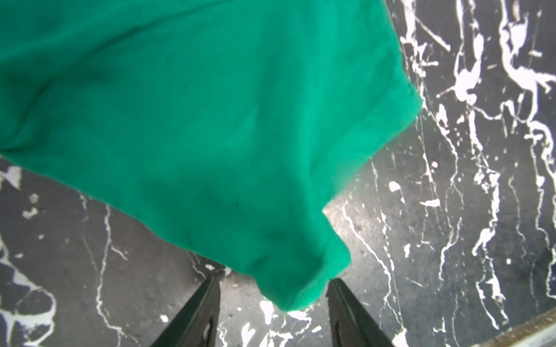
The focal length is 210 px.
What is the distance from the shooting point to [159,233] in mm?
114

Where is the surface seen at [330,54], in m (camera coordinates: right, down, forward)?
(0.030, -0.063, 0.117)

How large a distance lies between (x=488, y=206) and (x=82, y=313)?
0.264 m

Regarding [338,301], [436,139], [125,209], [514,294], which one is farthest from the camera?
[514,294]

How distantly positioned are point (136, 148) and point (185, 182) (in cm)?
2.9

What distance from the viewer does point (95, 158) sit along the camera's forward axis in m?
0.104

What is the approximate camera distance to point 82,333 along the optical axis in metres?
0.113

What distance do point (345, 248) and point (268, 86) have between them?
0.102 meters

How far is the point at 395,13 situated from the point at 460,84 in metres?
0.061

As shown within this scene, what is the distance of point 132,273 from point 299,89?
13.2 cm

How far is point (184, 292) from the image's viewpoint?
120mm

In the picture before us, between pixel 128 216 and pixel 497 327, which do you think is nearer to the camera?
pixel 128 216

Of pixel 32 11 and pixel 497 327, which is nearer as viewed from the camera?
pixel 32 11

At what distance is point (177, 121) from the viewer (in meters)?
0.108

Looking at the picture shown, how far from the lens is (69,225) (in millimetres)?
107

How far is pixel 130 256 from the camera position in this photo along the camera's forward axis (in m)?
0.113

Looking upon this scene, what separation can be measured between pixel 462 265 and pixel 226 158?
0.179 meters

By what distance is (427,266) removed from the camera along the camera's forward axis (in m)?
0.145

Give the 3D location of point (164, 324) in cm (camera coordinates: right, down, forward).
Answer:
(-6.6, 8.2, 11.9)

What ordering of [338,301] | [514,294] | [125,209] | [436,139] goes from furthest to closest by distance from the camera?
[514,294], [436,139], [125,209], [338,301]

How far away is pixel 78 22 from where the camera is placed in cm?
9.8

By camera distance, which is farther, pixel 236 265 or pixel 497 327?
pixel 497 327

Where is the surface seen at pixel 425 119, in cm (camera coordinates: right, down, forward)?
(9.5, -3.3, 13.5)
